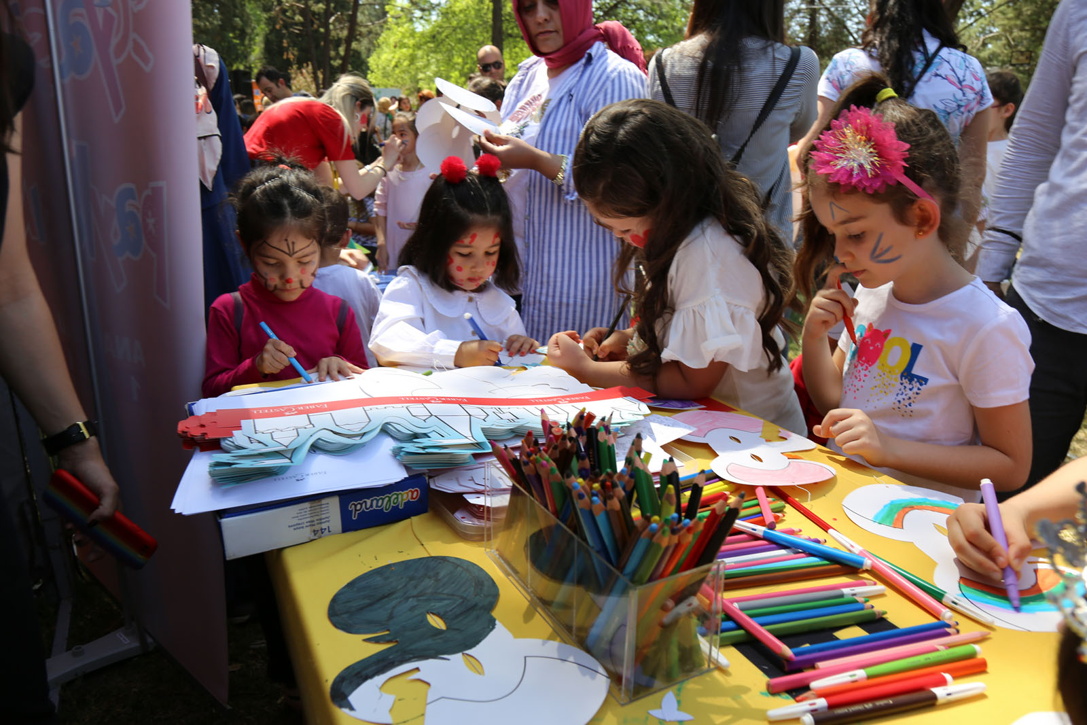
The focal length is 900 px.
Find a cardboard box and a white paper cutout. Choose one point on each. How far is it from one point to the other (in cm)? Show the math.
Cardboard box: pixel (318, 516), depth: about 75.0 cm
White paper cutout: pixel (935, 545), depth: about 75.2 cm
Difference in the image plane: about 51.4 cm
Depth difference = 75.2 - 75.0 = 0.2 cm
Total distance = sqrt(difference in the image plane^2 + depth difference^2) = sqrt(51.4^2 + 0.2^2) = 51.4 cm
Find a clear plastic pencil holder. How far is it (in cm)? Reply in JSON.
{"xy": [604, 599], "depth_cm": 58.9}
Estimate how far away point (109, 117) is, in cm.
107.4
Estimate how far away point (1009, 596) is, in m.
0.675
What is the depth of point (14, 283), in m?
0.850
